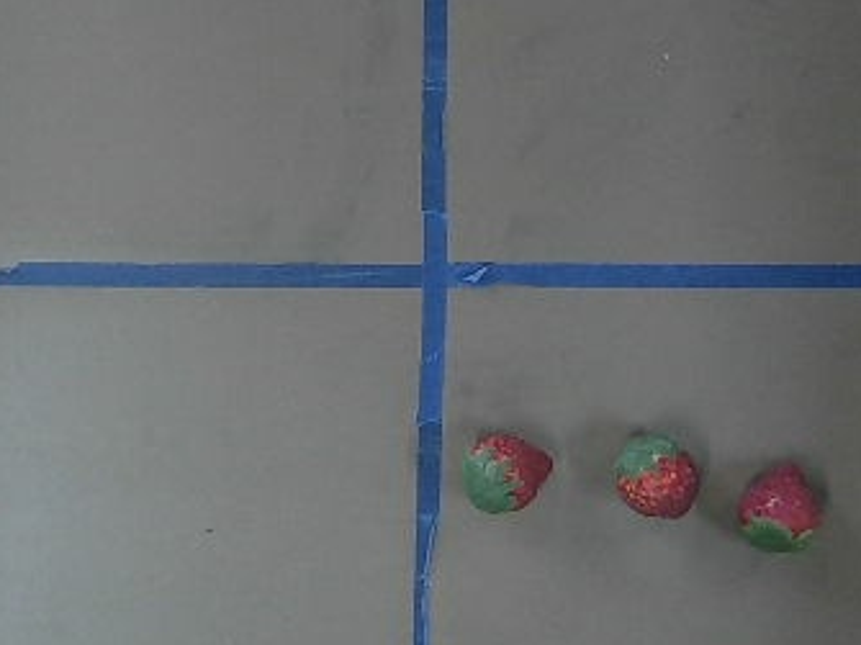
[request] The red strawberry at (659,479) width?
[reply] Around 0.031 m.
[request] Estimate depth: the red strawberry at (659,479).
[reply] Around 0.470 m.
